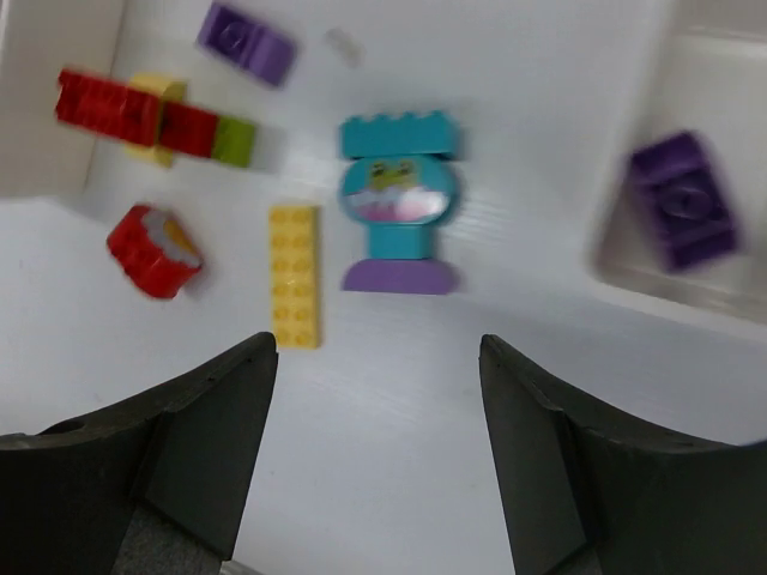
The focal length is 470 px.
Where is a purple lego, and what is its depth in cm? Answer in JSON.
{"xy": [672, 176], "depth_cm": 20.8}
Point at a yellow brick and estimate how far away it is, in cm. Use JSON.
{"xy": [294, 236], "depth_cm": 30.7}
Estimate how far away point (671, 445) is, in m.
0.064
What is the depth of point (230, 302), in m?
0.338
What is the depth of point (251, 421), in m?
0.124
